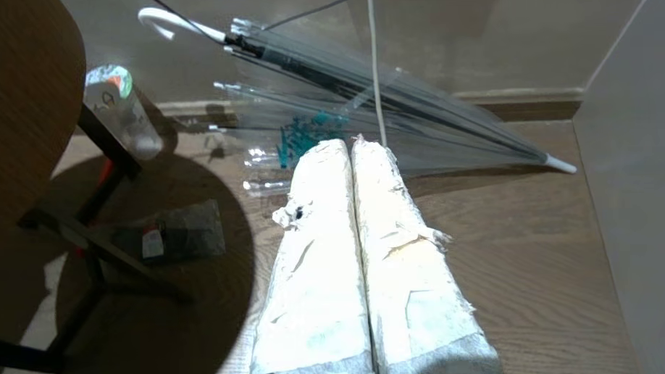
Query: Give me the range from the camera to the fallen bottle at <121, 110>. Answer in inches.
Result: 30.5 inches
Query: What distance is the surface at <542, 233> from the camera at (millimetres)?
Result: 802 millimetres
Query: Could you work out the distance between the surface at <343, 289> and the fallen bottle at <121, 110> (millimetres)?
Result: 805 millimetres
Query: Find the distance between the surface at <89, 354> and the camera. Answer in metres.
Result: 0.741 metres
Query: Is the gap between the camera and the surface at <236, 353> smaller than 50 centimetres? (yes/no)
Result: no
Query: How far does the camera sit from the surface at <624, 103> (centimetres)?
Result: 70.7 centimetres
